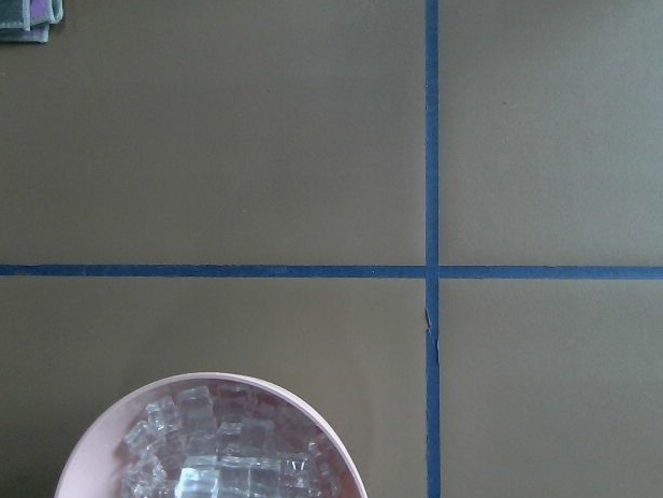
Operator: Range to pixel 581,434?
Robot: 0.375 metres
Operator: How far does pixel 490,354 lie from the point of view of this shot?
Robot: 0.385 metres
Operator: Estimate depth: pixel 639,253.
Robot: 0.379 metres
